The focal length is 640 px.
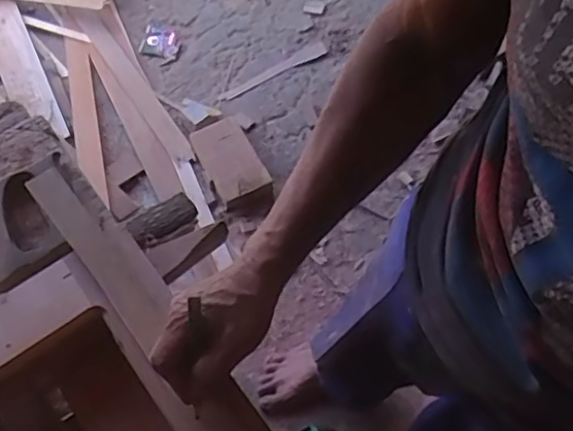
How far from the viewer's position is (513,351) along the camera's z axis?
1.308 ft

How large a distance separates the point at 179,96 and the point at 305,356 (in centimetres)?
73.8

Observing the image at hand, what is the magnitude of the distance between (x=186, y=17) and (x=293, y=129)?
46.9 centimetres

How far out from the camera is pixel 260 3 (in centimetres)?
175.1

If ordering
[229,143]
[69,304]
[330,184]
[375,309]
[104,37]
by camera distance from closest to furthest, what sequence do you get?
[330,184] → [69,304] → [375,309] → [229,143] → [104,37]

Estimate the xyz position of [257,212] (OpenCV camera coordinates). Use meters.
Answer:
(-0.068, -0.006, 1.445)

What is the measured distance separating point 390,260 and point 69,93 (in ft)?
4.05

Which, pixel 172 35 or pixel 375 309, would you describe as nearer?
pixel 375 309

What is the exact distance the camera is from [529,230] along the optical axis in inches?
14.14

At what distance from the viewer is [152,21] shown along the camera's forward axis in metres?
1.71

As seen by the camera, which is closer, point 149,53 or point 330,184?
point 330,184

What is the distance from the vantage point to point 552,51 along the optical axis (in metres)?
0.29

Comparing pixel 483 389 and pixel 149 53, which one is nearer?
pixel 483 389

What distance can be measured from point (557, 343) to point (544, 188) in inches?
3.67

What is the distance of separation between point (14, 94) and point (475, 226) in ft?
4.73

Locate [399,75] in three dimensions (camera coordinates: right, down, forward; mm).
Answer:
(80, -100, 462)

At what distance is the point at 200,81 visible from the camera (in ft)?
5.35

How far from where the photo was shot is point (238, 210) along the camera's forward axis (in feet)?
4.73

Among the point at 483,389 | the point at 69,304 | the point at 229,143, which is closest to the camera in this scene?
the point at 483,389

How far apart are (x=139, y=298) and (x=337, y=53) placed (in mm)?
1220

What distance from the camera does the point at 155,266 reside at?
2.093ft

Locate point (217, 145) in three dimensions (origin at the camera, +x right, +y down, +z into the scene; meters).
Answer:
(-0.161, -0.162, 1.479)

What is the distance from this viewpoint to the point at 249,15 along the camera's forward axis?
5.683 feet
